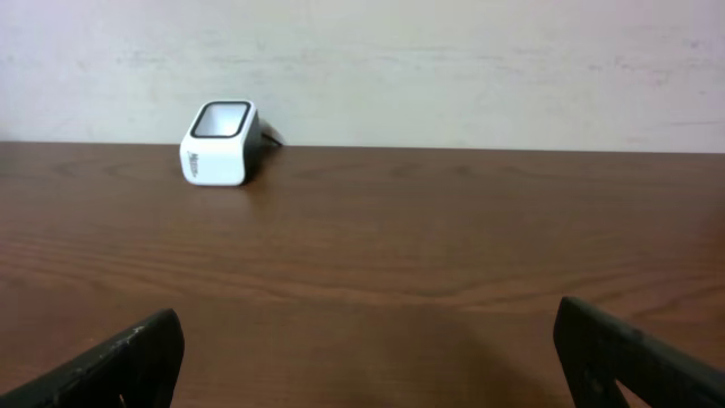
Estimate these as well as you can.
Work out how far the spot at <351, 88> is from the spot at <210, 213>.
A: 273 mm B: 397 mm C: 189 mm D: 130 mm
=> A
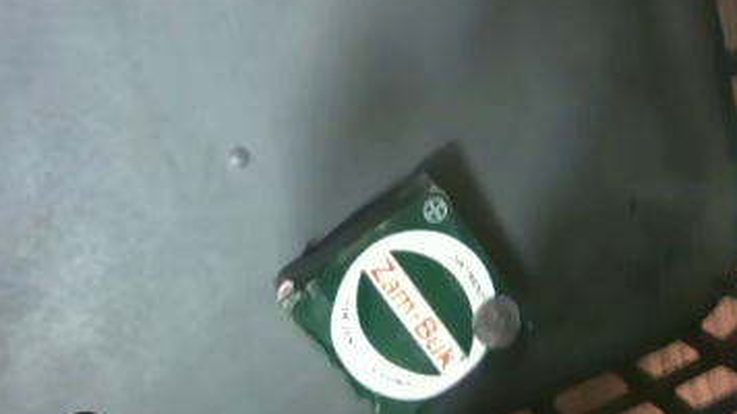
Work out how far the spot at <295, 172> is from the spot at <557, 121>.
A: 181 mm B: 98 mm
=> B
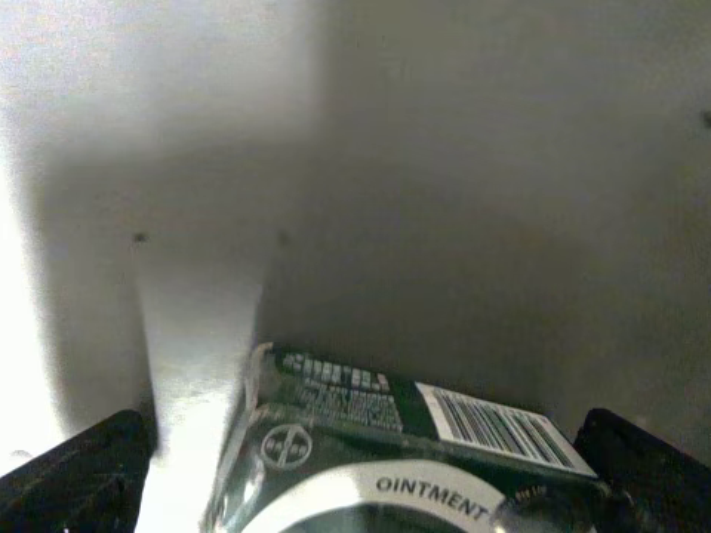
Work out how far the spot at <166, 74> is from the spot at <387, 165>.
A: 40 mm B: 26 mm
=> A
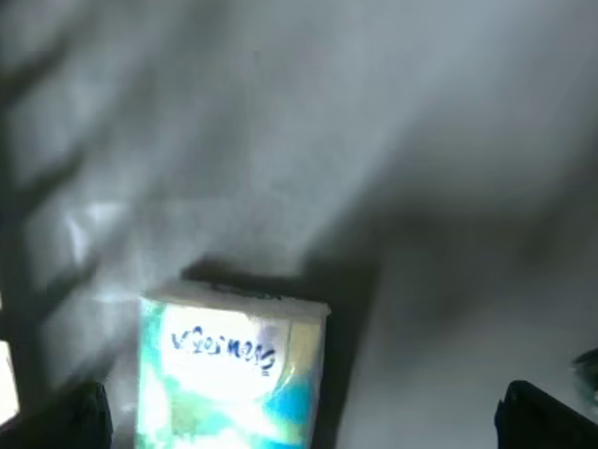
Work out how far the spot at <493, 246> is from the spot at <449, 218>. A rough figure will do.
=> 16 mm.
